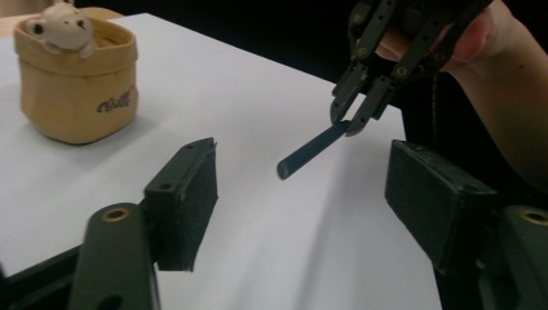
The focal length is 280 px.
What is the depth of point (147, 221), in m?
0.070
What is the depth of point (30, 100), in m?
0.203
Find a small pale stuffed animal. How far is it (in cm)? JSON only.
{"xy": [61, 27], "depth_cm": 16.8}
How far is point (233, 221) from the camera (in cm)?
20.9
